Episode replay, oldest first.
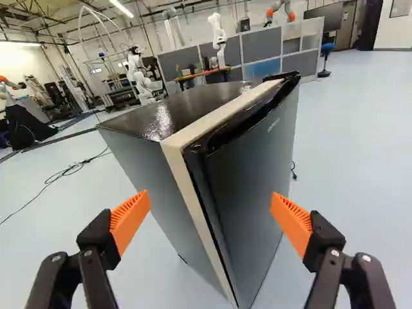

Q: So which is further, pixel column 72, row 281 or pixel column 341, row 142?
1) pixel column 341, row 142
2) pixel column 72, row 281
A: 1
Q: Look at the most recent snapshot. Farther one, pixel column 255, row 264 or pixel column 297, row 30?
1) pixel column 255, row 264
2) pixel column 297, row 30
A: 2
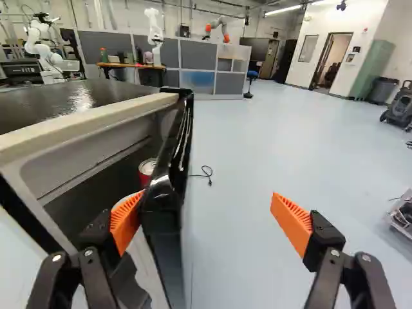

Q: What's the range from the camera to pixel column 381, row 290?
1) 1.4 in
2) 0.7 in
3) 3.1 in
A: 3
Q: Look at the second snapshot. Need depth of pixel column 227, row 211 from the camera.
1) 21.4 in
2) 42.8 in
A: 2
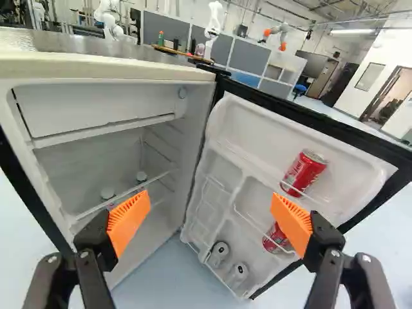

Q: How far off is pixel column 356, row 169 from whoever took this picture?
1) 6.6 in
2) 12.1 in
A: 2
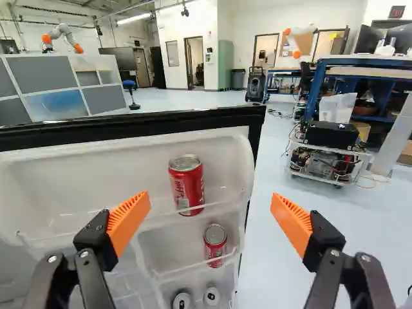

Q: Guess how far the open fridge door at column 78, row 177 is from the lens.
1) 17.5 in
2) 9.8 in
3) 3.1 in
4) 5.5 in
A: 2
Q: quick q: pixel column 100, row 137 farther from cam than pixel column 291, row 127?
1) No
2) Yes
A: 1
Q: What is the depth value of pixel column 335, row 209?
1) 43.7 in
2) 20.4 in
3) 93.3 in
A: 1
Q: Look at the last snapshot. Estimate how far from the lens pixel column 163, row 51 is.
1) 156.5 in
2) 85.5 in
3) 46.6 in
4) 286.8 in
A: 4
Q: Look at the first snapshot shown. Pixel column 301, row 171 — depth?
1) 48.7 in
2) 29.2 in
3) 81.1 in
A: 1
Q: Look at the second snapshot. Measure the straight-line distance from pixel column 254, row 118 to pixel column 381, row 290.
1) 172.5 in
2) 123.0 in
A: 2
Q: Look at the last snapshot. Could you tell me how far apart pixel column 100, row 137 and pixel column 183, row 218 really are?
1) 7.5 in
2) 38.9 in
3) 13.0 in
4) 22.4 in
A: 1
